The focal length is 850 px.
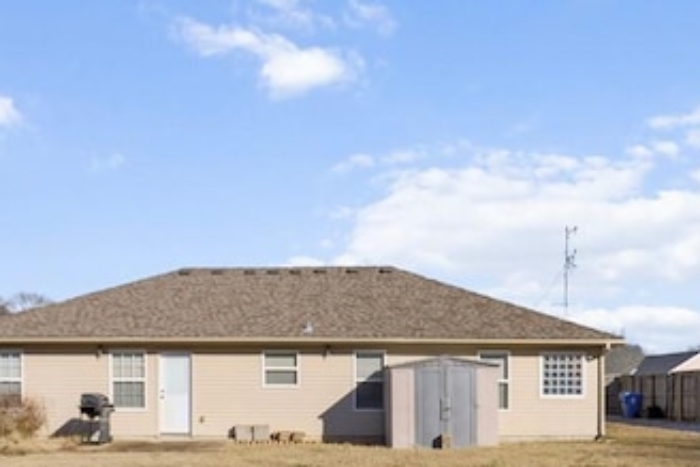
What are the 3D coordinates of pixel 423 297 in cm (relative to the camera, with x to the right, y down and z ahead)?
(184, 164, 2136)

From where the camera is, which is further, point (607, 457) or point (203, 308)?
point (203, 308)

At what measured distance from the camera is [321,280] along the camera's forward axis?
22.5m

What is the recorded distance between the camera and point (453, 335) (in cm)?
1889

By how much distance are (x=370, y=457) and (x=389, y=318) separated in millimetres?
5063

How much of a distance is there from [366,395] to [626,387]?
24660 millimetres

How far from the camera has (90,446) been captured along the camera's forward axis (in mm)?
17400

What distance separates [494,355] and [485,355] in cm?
19

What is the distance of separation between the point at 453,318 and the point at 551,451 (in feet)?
14.1

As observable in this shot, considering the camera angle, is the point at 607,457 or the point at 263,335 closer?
the point at 607,457

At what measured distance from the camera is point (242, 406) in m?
18.8

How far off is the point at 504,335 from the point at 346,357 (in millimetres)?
3554

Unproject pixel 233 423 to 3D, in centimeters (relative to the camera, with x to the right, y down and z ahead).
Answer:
(-261, 426, 1866)

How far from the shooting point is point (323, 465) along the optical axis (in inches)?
543

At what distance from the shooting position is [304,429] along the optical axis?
61.1 feet

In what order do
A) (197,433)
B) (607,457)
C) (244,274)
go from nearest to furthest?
(607,457)
(197,433)
(244,274)

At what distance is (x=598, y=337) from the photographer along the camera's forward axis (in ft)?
61.9

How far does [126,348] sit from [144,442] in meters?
2.16

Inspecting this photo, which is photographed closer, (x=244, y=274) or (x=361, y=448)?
(x=361, y=448)

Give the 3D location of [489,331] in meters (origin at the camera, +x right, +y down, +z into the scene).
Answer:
(3.14, 2.24, 19.12)

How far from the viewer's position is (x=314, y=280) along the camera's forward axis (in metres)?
22.5

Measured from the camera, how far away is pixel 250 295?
21.4m

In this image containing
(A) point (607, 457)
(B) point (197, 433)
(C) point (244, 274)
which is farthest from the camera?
(C) point (244, 274)
